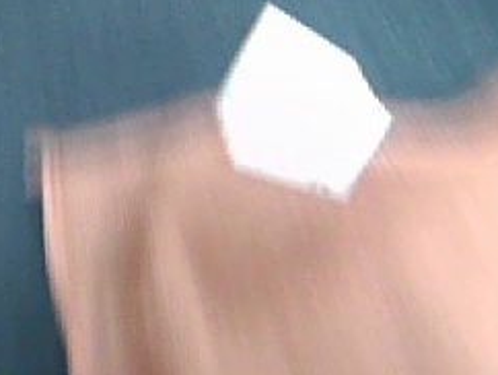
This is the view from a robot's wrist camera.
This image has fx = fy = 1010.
Does the tag fit in 2 cm of space side to side? Format: JSON Answer: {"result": false}
